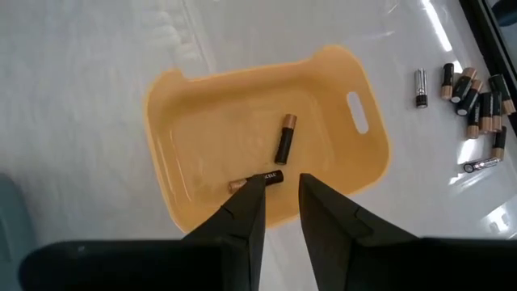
Give three numbers, x, y, z, in inches: the position of the dark cylindrical battery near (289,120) relative to the camera, with axes x right, y down, z forward. -> [1.1, -0.8, 8.7]
